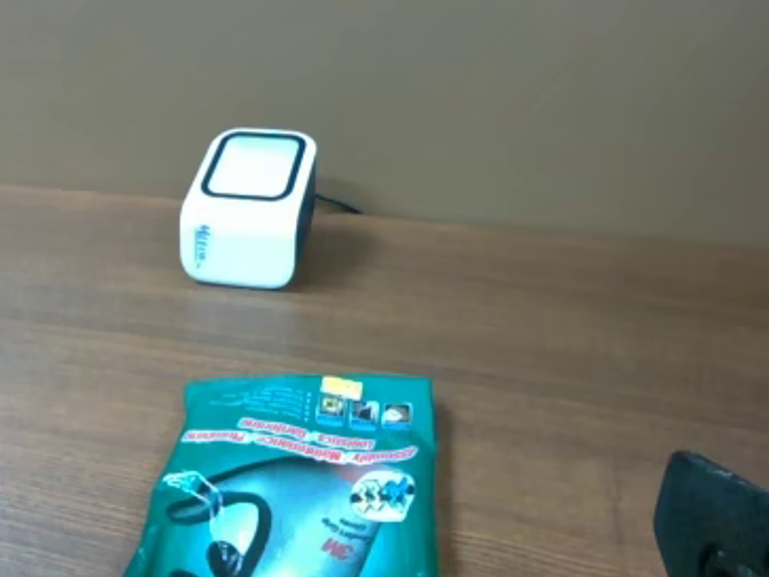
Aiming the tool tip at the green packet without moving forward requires 1 in left and 7 in down.
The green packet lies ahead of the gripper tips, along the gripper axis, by 6 in.
